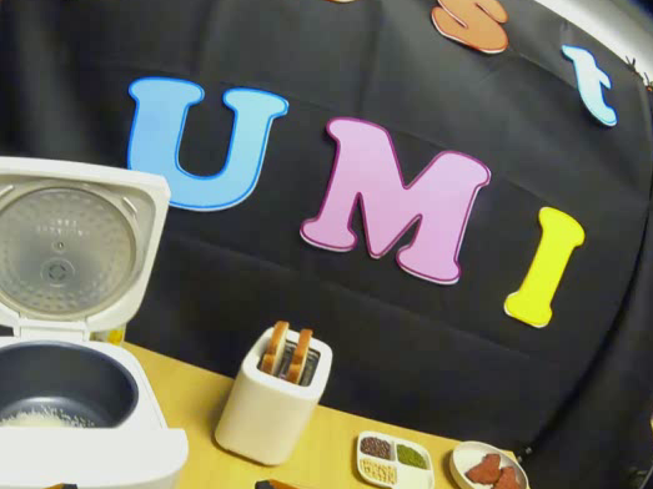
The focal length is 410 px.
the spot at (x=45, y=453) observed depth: 7.9 inches
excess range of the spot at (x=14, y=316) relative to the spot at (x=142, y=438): 4.5 inches
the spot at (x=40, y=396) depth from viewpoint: 15.2 inches
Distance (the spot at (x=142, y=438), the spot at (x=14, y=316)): 11.2 inches
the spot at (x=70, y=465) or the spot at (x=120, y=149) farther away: the spot at (x=120, y=149)
